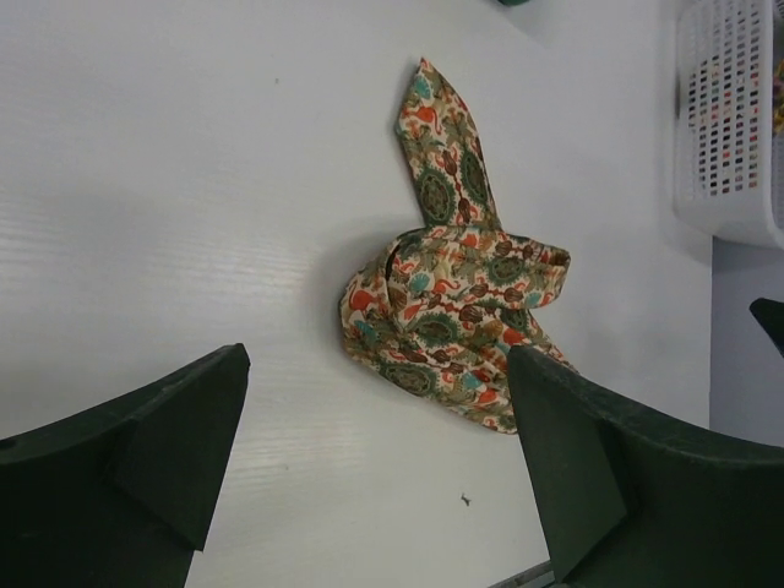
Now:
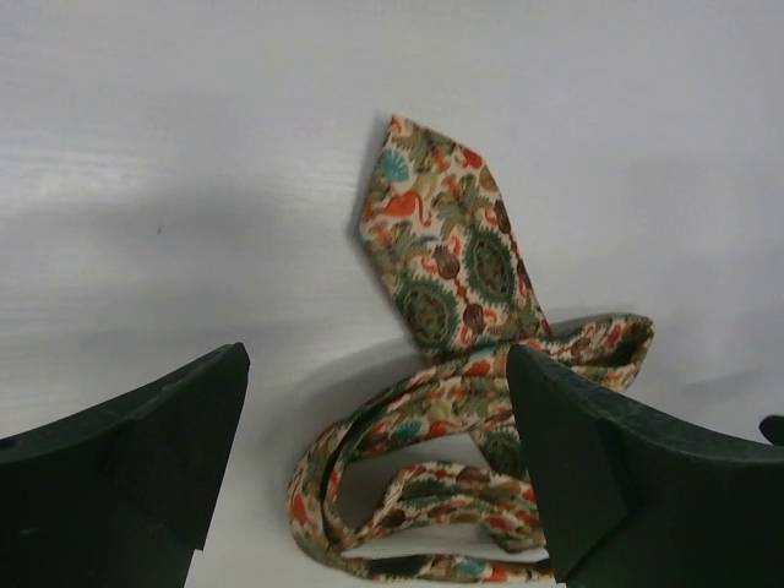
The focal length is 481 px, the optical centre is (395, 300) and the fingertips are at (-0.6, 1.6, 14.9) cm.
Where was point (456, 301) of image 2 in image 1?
[454, 192]
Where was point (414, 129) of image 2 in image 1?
[434, 70]
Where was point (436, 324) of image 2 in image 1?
[442, 205]
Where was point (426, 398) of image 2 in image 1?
[436, 253]
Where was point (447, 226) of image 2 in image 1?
[450, 139]
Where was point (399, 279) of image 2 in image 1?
[421, 164]
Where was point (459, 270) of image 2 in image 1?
[457, 171]
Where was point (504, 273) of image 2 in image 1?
[481, 185]
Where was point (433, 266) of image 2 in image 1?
[441, 162]
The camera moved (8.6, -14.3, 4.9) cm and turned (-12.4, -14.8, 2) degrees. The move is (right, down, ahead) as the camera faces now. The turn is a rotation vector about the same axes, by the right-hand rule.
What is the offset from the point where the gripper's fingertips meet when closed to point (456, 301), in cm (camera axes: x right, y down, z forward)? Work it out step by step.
Same point in image 1: (454, 192)
Lens distortion: small
Without the rotation = (454, 192) rotated by (12.4, 14.8, -2) degrees = (592, 57)
Shift in y = 57 - 301 = -244 px
Pixels from centre = 57 - 300 = -243 px
Depth = (focal length · move down - pixels from centre · move ahead) / shift = (481 · (-14.3) - (-243) · 4.9) / (-244) = (-6878.3 - (-1190.7)) / (-244) = -5687.6 / (-244) = 23.3 cm
Right of the camera = (x - centre x) · depth / focal length = (456 - 395) · 23.3 / 481 = 3.0 cm
Down from the camera = (y - centre y) · depth / focal length = (301 - 300) · 23.3 / 481 = 0.0 cm
From the fingertips = (right, down, depth) - fingertips = (3.0, 0.0, 23.3) - (-0.6, 1.6, 14.9) = (3.6, -1.6, 8.4) cm
Would the fingertips close on that exact spot? no
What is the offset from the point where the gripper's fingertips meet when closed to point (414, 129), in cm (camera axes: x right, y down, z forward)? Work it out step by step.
Same point in image 1: (434, 70)
Lens distortion: small
Without the rotation = (434, 70) rotated by (12.4, 14.8, -2) degrees = (569, -100)
Shift in y = -100 - 129 = -229 px
Pixels from centre = -100 - 300 = -400 px
Depth = (focal length · move down - pixels from centre · move ahead) / shift = (481 · (-14.3) - (-400) · 4.9) / (-229) = (-6878.3 - (-1960)) / (-229) = -4918.3 / (-229) = 21.5 cm
Right of the camera = (x - centre x) · depth / focal length = (414 - 395) · 21.5 / 481 = 0.8 cm
Down from the camera = (y - centre y) · depth / focal length = (129 - 300) · 21.5 / 481 = -7.6 cm
From the fingertips = (right, down, depth) - fingertips = (0.8, -7.6, 21.5) - (-0.6, 1.6, 14.9) = (1.4, -9.2, 6.6) cm
Would the fingertips close on that exact spot? no
